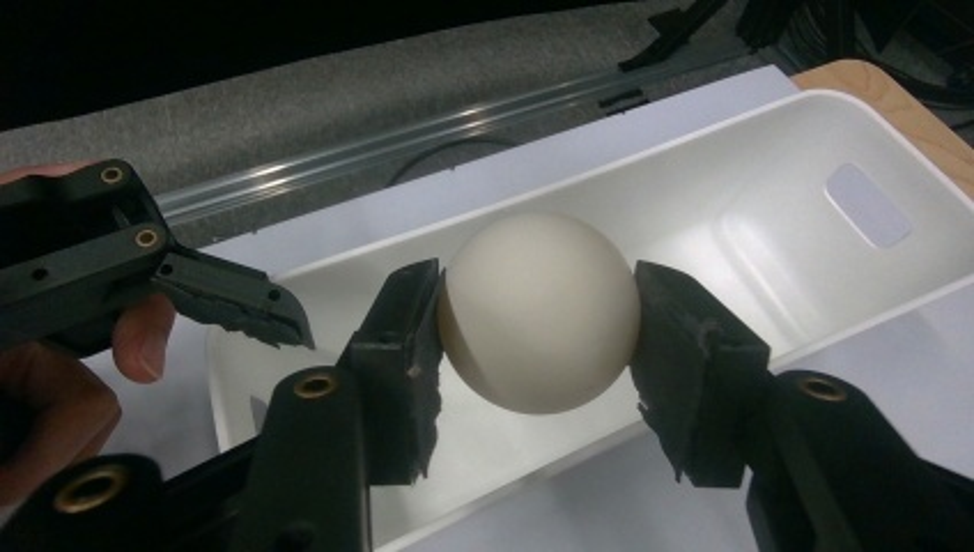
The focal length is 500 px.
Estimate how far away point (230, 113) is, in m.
1.187
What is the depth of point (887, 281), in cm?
22.0
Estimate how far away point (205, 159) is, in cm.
113.1
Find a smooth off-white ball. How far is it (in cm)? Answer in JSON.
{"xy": [540, 323], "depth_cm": 8.8}
